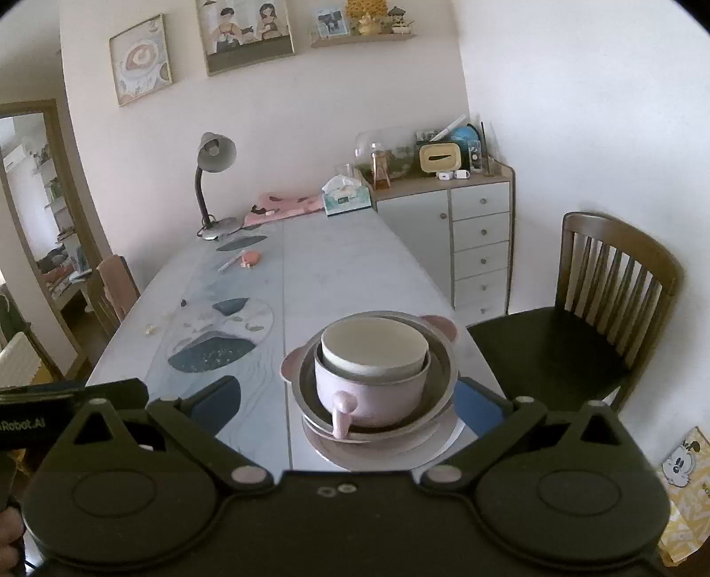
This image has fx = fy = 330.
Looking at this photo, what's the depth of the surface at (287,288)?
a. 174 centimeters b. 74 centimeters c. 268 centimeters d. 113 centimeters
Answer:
b.
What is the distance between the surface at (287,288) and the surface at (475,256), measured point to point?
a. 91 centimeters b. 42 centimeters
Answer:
a.
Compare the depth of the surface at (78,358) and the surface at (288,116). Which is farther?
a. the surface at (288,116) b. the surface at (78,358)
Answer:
b.
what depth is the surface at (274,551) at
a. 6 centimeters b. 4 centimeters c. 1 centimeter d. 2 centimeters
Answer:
b.
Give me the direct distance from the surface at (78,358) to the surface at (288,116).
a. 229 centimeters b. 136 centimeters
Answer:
a.
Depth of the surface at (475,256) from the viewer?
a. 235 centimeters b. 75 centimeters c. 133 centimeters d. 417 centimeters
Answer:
c.
